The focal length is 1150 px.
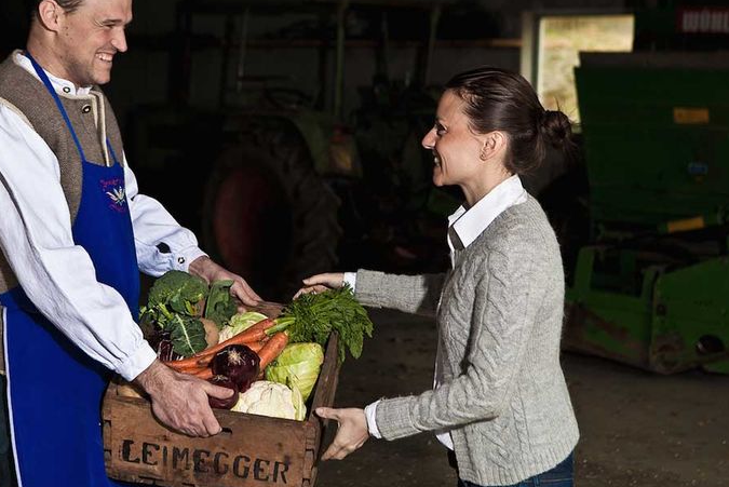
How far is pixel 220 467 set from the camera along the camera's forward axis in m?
2.48

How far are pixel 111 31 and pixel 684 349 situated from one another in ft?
14.3

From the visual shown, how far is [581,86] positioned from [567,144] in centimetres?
461

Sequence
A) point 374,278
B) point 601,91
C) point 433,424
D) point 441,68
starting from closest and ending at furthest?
point 433,424 < point 374,278 < point 601,91 < point 441,68

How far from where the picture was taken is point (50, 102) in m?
2.50

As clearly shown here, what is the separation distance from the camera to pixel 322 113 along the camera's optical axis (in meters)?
8.08

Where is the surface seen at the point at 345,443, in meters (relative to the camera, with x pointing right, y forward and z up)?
(-0.04, 2.48, -0.43)

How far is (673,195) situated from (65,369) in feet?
17.1

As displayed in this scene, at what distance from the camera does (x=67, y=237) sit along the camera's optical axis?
2.44 m

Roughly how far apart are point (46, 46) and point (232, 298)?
0.92 m

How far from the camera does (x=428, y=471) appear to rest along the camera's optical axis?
4.92 meters

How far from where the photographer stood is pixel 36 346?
101 inches

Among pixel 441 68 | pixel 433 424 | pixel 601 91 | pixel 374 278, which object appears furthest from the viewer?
pixel 441 68

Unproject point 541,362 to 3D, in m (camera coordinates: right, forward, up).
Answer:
(0.38, 2.45, -0.25)

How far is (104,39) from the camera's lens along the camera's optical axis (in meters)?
2.56

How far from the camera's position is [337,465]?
4965mm

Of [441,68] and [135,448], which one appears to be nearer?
[135,448]

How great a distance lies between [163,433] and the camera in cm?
249

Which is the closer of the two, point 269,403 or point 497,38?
point 269,403

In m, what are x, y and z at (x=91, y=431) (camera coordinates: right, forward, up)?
(-0.62, 2.61, -0.43)

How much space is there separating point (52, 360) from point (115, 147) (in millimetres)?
534

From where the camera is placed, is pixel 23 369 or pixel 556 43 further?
pixel 556 43

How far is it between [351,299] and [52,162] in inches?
35.1
